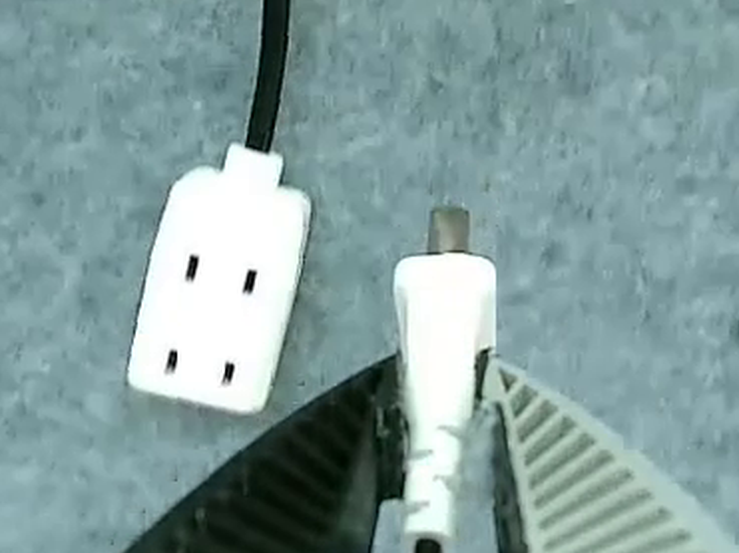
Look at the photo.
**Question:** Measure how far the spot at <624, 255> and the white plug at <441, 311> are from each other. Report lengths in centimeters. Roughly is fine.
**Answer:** 9 centimeters

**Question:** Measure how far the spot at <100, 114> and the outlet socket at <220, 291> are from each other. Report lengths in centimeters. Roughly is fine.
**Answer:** 5 centimeters

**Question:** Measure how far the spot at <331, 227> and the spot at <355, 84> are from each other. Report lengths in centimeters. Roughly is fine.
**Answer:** 3 centimeters

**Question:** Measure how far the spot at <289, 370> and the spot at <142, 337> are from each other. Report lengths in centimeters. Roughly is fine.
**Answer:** 4 centimeters

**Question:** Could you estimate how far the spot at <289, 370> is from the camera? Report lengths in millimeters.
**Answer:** 216 millimeters

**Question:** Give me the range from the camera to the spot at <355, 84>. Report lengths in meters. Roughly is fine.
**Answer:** 0.19 meters

